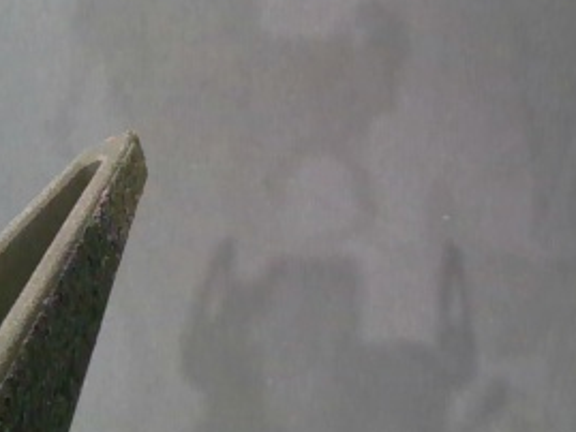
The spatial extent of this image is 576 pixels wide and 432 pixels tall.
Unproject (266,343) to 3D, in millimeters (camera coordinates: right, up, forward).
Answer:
(-9, -59, 330)

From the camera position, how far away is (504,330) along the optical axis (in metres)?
0.329

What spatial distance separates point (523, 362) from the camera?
0.329 m

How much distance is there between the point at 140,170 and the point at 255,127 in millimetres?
210

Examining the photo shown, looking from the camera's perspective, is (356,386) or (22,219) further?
(356,386)

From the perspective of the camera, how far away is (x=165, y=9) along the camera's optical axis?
13.09 inches

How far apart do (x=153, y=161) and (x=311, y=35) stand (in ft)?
0.316

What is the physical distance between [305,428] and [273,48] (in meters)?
0.180

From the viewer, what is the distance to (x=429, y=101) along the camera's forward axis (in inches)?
13.05

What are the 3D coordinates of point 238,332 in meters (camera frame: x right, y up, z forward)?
(-0.022, -0.054, 0.330)

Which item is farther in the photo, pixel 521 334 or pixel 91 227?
pixel 521 334

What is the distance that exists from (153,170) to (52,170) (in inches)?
1.79

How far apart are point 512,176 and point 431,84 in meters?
0.060

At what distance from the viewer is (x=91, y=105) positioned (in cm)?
33.2

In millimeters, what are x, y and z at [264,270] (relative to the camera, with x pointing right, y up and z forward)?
(-10, -25, 331)

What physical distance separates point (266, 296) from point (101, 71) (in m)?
0.131

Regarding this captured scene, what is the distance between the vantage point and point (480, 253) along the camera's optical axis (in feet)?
1.082

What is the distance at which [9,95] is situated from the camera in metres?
0.332

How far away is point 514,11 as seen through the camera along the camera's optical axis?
332mm

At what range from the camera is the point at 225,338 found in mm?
330

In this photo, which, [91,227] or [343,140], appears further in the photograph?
[343,140]
